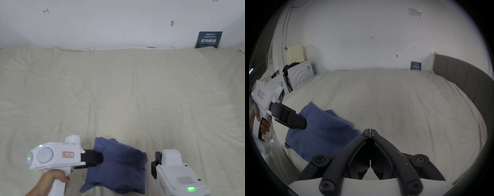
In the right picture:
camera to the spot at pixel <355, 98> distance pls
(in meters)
0.355 meters, roughly.
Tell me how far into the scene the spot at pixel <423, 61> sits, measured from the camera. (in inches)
Looks like 32.9 inches.
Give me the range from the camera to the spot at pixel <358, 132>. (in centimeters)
Close to 21.1 centimeters.
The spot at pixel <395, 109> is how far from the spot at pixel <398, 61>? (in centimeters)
Roughly 92.5 centimeters in a straight line.
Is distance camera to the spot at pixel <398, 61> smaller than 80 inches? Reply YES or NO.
YES
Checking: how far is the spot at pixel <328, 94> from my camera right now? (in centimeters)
It's about 41.3 centimeters away.
